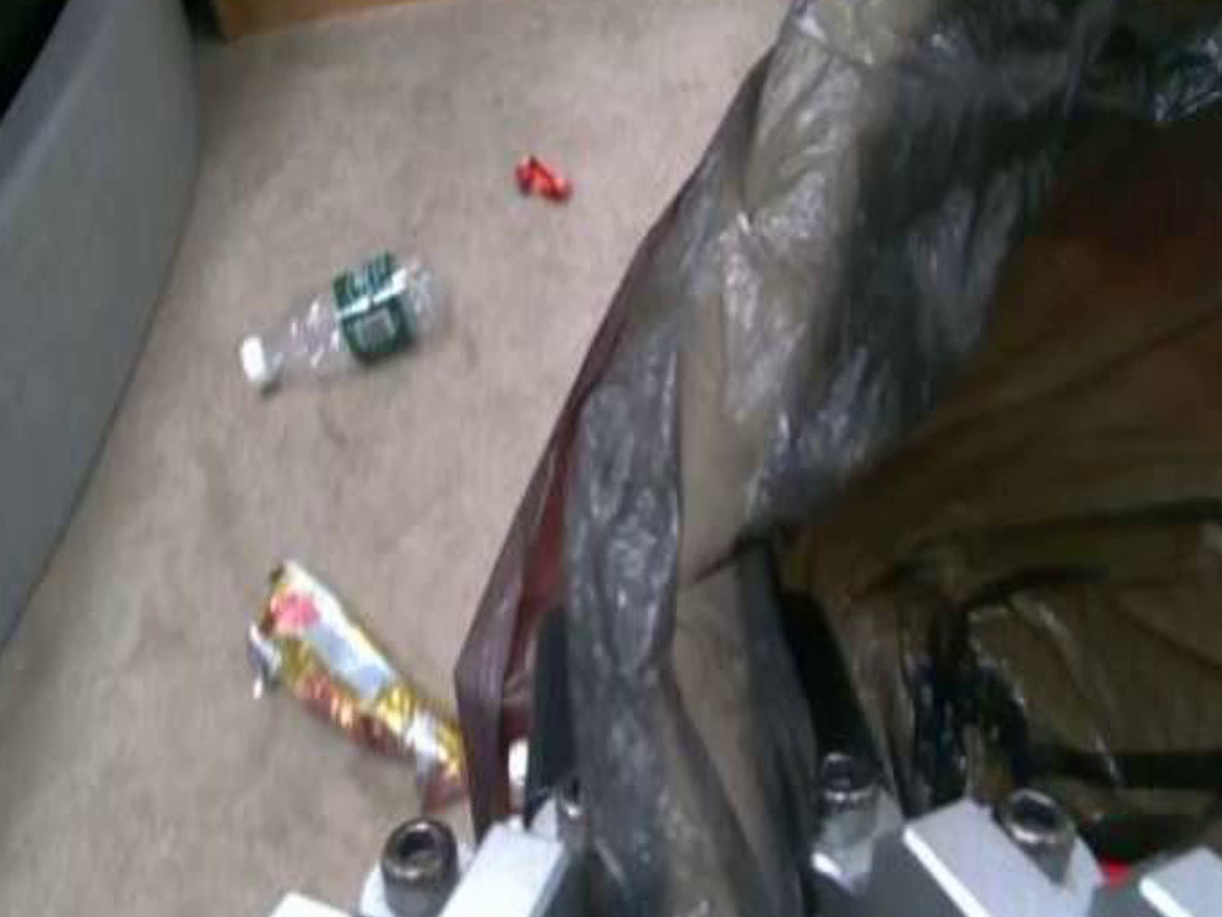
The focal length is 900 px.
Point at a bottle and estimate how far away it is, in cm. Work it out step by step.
Pixel: (376, 311)
Opposite edges: (246, 376), (433, 282)
Size in pixels = sqrt((433 - 246)^2 + (376 - 282)^2) = 209 px
Physical size ≈ 18.8 cm
Distance = focal length * physical size / size in pixels = 900 * 18.8 / 209 = 81.0 cm
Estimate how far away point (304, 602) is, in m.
0.701
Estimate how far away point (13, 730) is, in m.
0.708
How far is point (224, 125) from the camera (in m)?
1.126
